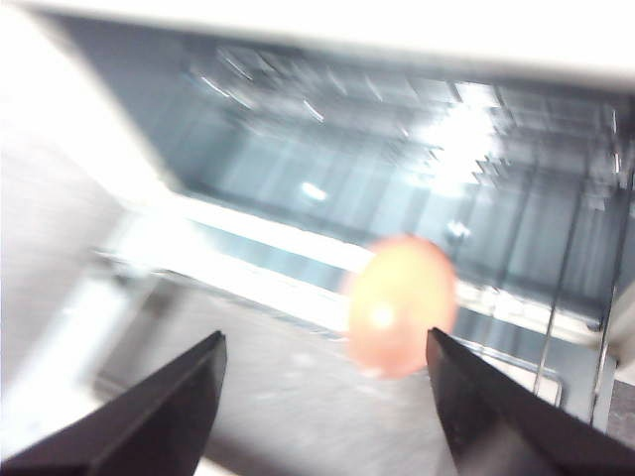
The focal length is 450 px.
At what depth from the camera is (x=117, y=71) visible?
23.8 cm

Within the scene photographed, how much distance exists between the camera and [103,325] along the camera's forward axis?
31.3 centimetres

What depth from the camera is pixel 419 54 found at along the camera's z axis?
0.111 meters

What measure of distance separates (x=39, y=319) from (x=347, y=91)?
0.896ft

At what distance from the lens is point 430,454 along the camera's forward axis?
23.8 cm

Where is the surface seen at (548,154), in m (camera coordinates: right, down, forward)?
(0.131, -0.049, 0.265)

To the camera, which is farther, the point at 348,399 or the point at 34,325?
the point at 34,325

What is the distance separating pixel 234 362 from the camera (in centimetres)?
28.3

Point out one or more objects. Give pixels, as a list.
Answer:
- egg [401,302]

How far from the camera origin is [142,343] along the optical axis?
30.0 centimetres

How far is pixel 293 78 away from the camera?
12.38 inches

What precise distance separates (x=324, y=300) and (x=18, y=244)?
10.32 inches

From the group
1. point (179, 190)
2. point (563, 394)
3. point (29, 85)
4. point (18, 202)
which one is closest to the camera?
point (29, 85)

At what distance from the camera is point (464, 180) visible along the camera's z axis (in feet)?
0.961

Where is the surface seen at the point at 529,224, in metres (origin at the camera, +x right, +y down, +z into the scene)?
(0.121, -0.007, 0.266)

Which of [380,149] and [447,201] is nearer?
[447,201]

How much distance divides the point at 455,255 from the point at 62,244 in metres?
0.301

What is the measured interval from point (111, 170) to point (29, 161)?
200mm
